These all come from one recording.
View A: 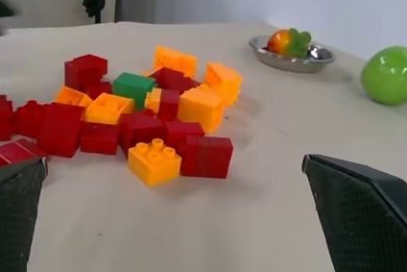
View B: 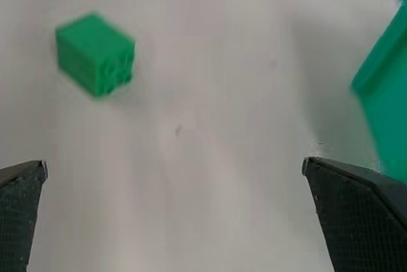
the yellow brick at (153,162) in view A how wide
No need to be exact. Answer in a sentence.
A gripper closing on the yellow brick at (153,162) in view A needs an opening of about 4 cm.
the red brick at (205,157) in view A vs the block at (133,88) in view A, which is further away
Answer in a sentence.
Seen from the camera, of the red brick at (205,157) in view A and the block at (133,88) in view A the further one is the block.
